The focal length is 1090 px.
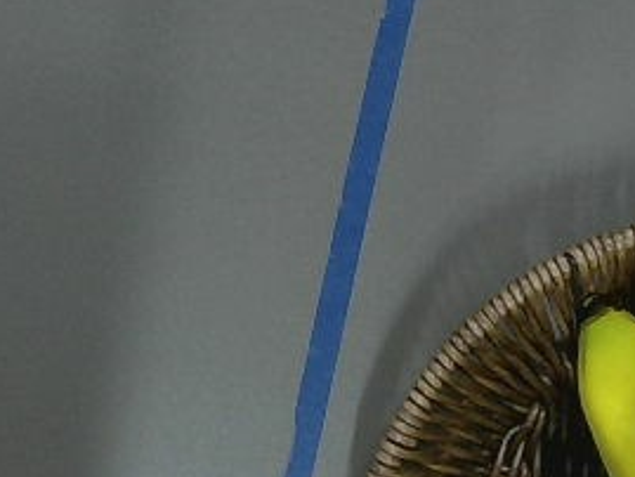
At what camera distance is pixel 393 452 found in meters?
0.328

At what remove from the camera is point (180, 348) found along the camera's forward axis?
360 millimetres

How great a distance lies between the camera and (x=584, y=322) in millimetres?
337

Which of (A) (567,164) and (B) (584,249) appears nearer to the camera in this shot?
(B) (584,249)

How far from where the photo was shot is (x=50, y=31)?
0.349m

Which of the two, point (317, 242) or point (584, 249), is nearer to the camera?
point (584, 249)

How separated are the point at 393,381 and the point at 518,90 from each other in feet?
0.344

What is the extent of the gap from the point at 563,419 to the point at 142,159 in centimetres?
16.0

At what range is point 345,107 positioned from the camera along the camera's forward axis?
35.6 cm

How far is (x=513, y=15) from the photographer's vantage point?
0.356m

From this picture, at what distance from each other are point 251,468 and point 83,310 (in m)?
0.075

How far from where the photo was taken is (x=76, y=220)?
35.4cm

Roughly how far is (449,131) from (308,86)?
49 mm

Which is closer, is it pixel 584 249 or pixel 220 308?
pixel 584 249

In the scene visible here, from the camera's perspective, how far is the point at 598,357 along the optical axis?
0.322 meters

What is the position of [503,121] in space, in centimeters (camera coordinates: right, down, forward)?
(6.2, -3.9, 35.9)

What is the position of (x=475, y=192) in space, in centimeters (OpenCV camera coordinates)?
(5.2, -1.5, 36.1)

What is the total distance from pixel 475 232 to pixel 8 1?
170mm

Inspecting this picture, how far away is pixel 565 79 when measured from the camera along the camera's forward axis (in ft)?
1.178

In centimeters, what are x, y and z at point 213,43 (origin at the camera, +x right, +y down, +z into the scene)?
(-3.4, -6.4, 35.2)

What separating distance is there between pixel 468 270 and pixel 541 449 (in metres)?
0.061
